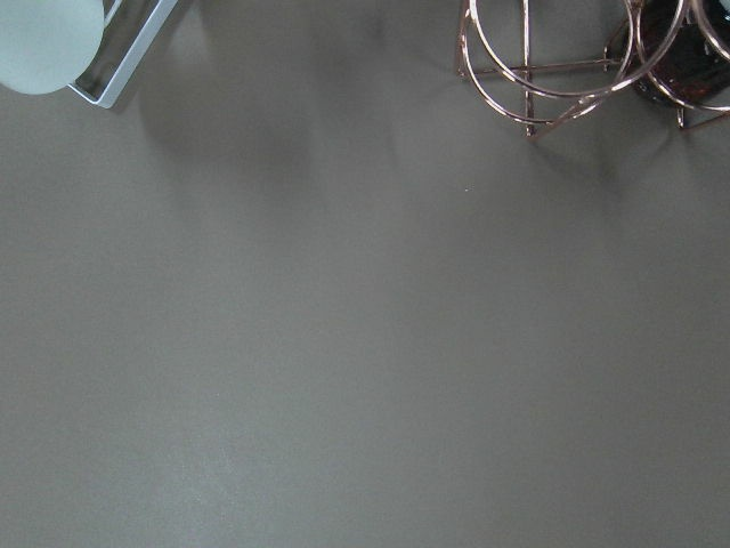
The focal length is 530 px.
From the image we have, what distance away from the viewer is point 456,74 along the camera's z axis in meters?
0.339

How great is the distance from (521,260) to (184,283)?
0.767 feet

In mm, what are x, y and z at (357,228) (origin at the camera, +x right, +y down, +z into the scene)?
(-5, -33, 359)

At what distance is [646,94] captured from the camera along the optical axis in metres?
0.316

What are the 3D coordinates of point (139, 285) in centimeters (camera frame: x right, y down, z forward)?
(-16.2, 0.6, 38.2)

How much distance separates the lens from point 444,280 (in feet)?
1.165

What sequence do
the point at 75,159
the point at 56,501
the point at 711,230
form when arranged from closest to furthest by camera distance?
the point at 711,230
the point at 75,159
the point at 56,501

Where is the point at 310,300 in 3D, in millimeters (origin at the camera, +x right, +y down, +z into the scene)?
(-38, 16, 368)

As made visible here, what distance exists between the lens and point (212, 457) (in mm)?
388

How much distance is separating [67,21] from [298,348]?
23.1 cm

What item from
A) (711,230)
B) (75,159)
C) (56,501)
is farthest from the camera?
(56,501)

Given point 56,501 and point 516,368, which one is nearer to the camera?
point 516,368

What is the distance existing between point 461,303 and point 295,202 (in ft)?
0.430

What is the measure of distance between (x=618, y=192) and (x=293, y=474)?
0.292 meters

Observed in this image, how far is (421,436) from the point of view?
1.208ft

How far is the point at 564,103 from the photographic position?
13.14 inches

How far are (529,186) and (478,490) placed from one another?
0.209 m

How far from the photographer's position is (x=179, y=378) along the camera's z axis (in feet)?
1.263

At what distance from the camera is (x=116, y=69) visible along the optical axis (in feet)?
1.189

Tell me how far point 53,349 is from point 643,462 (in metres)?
0.426

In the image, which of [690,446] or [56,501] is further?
[56,501]

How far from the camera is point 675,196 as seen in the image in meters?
0.332

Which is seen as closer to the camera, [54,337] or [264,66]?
[264,66]
